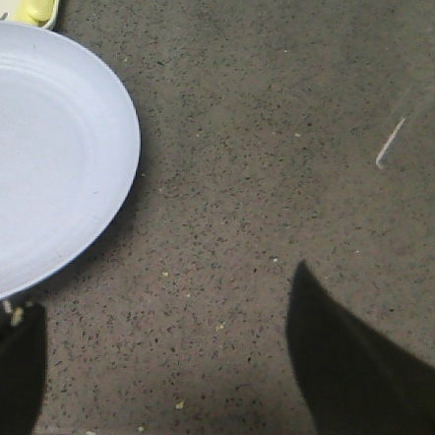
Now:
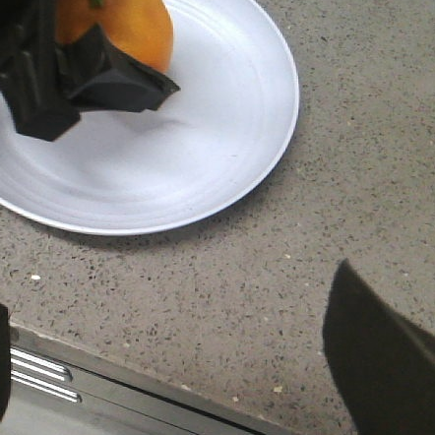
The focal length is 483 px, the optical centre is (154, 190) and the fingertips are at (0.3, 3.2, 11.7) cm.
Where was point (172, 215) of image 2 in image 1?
[42, 266]
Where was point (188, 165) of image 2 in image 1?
[52, 214]
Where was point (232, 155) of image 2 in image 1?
[93, 192]
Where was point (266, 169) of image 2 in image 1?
[123, 197]
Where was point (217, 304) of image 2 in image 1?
[106, 341]
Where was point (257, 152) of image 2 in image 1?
[114, 183]
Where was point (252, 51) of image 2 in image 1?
[91, 90]
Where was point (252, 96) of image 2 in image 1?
[101, 133]
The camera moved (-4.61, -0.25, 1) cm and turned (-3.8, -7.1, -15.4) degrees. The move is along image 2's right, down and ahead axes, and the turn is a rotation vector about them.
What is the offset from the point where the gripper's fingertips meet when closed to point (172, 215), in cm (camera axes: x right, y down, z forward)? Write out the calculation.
Match in image 1: (42, 266)
Lens distortion: small
With the camera's turn undone = (42, 266) rotated by (3.8, 7.1, 15.4) degrees = (92, 209)
Parallax in x = 92 - 172 = -80 px
Pixels from centre = 92 - 154 = -62 px
Depth = (focal length × move right - pixels from centre × move ahead) / parallax = (483 × (-4.61) - (-62) × 1) / (-80) = (-2226.63 - (-62)) / (-80) = -2164.63 / (-80) = 27.1 cm
Right of the camera = (x - centre x) × depth / focal length = (172 - 154) × 27.1 / 483 = 1.0 cm
Down from the camera = (y - centre y) × depth / focal length = (215 - 190) × 27.1 / 483 = 1.4 cm
Offset = (right, down, depth) - fingertips = (1.0, 1.4, 27.1) - (0.3, 3.2, 11.7) = (0.7, -1.8, 15.4) cm
Between the fingers? no
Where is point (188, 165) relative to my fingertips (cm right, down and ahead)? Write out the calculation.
Match in image 1: (52, 214)
Lens distortion: small
With the camera's turn undone = (52, 214) rotated by (3.8, 7.1, 15.4) degrees = (114, 163)
Parallax in x = 114 - 188 = -74 px
Pixels from centre = 114 - 154 = -40 px
Depth = (focal length × move right - pixels from centre × move ahead) / parallax = (483 × (-4.61) - (-40) × 1) / (-74) = (-2226.63 - (-40)) / (-74) = -2186.63 / (-74) = 29.5 cm
Right of the camera = (x - centre x) × depth / focal length = (188 - 154) × 29.5 / 483 = 2.1 cm
Down from the camera = (y - centre y) × depth / focal length = (165 - 190) × 29.5 / 483 = -1.5 cm
Offset = (right, down, depth) - fingertips = (2.1, -1.5, 29.5) - (0.3, 3.2, 11.7) = (1.8, -4.7, 17.8) cm
Between the fingers? no
